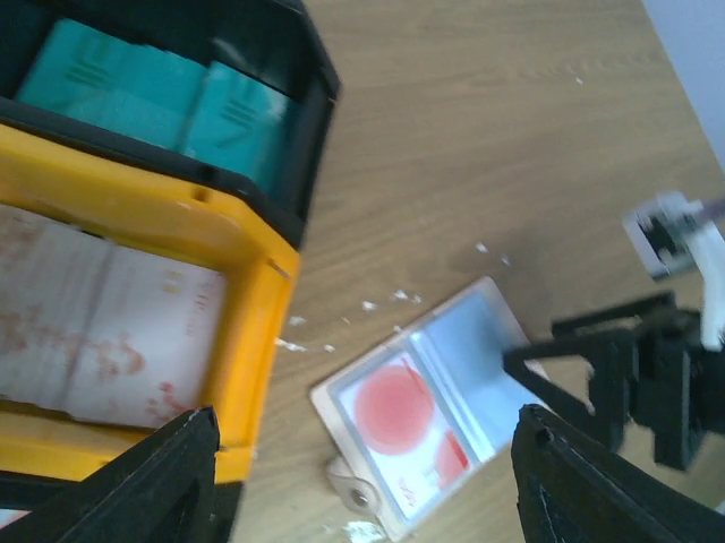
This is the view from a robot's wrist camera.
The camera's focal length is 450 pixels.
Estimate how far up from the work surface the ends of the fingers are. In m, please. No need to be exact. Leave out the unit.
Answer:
0.18
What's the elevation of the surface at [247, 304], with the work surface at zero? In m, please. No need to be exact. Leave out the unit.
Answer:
0.04
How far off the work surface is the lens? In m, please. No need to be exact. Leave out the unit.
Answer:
0.27
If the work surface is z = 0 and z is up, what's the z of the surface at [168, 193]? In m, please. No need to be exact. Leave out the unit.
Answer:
0.08
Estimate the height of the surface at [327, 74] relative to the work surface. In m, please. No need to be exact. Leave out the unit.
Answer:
0.05
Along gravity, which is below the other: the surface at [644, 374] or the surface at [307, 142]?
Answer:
surface at [307, 142]
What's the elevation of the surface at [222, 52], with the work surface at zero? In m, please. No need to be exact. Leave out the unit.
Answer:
0.03
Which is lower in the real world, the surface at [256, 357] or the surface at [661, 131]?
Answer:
surface at [661, 131]
